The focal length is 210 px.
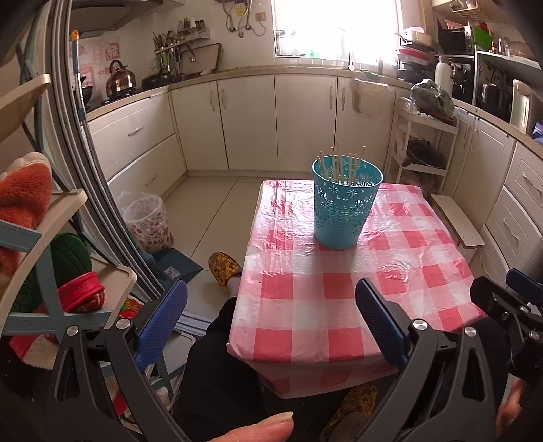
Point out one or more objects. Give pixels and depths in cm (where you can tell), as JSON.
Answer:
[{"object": "plastic waste bin", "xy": [147, 221], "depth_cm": 83.1}, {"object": "shelf rack", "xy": [51, 272]}, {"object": "red-and-white checked table", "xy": [305, 323], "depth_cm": 29.5}, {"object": "teal cut-out basket", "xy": [344, 204], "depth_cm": 33.3}]

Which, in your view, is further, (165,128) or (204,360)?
(165,128)

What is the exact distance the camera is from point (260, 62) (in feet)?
4.458

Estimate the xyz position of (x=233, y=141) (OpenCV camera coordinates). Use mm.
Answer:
(-252, -539, 1345)

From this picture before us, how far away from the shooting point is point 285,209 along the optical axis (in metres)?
0.520

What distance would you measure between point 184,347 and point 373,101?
1.423m

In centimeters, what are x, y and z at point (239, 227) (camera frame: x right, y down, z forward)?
(-16.7, 3.5, 114.1)

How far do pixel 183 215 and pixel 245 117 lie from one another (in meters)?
0.736

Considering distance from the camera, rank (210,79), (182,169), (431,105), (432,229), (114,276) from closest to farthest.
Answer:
(114,276) → (432,229) → (431,105) → (210,79) → (182,169)

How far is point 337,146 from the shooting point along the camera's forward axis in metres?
1.216

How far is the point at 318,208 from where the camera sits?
1.268 feet

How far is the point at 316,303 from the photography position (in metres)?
0.323

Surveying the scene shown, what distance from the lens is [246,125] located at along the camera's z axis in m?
1.254

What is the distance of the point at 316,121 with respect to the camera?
115.2 centimetres

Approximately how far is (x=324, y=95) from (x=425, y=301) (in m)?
1.155

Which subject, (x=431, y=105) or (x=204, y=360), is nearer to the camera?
(x=204, y=360)

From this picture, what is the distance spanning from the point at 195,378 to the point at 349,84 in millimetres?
1379

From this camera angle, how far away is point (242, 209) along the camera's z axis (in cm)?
125.2
